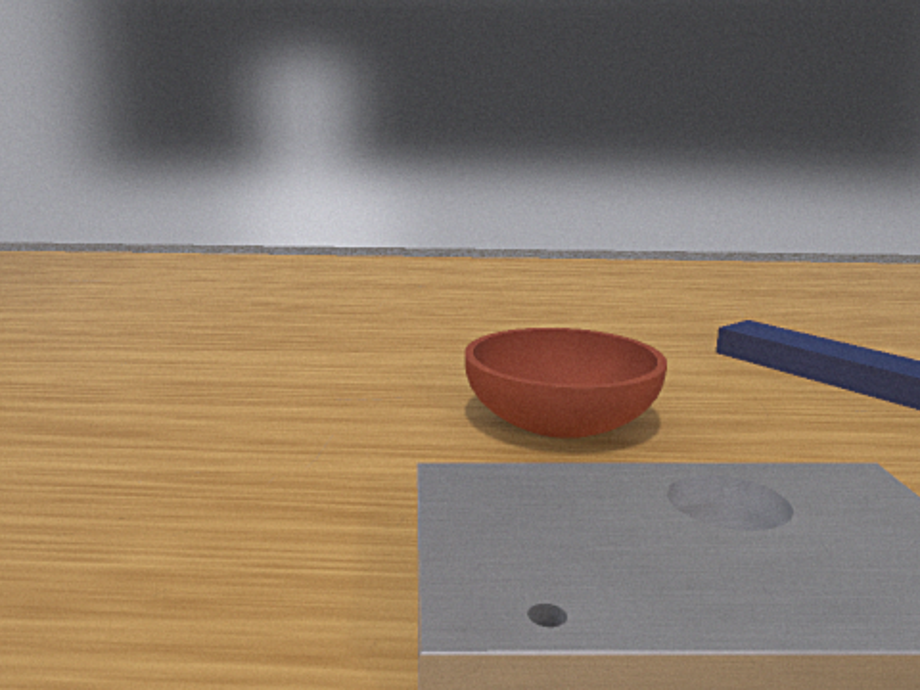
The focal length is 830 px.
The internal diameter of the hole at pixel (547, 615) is 0.9 cm.
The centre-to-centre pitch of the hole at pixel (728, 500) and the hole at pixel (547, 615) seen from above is 8.3 cm.
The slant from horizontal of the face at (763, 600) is 0 degrees.
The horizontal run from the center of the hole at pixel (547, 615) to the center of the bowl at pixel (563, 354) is 17.8 cm.
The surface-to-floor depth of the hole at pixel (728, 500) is 1.0 cm.
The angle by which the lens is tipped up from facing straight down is 73 degrees.
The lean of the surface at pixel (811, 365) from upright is 0 degrees.
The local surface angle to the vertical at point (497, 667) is 0 degrees.
